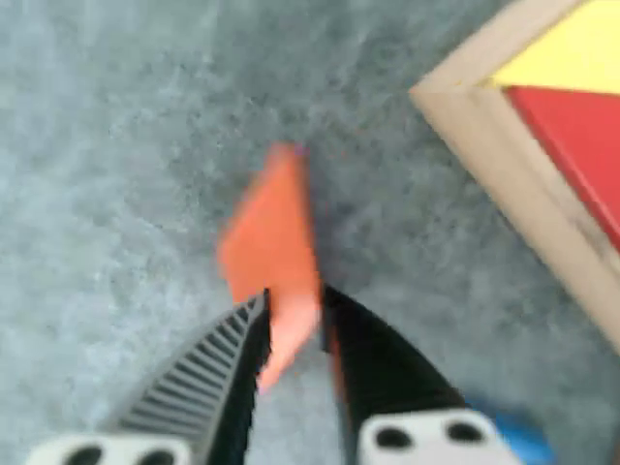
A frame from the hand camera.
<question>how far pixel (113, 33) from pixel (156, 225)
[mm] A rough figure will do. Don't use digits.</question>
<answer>Fifty-two millimetres</answer>
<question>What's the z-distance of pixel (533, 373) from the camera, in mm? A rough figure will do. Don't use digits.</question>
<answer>One hundred thirty-three millimetres</answer>
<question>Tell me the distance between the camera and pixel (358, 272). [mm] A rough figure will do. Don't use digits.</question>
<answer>One hundred twenty-nine millimetres</answer>
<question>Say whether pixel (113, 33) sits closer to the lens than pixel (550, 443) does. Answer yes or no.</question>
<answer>Yes</answer>
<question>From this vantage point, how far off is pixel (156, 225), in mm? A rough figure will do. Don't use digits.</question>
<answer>One hundred thirty-one millimetres</answer>
